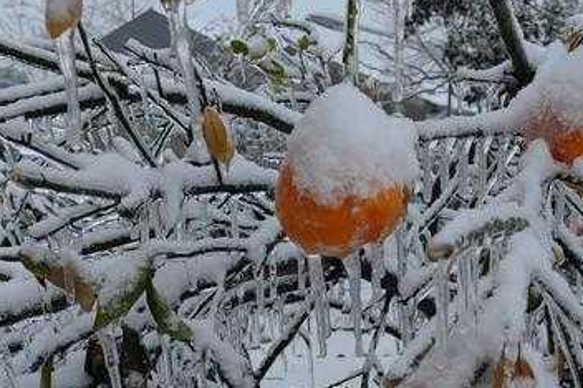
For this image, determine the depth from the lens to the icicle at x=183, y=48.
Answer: 28.1 inches
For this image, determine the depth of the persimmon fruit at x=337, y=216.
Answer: 29.4 inches
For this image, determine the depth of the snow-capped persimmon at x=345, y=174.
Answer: 29.1 inches
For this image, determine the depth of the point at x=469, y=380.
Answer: 26.9 inches
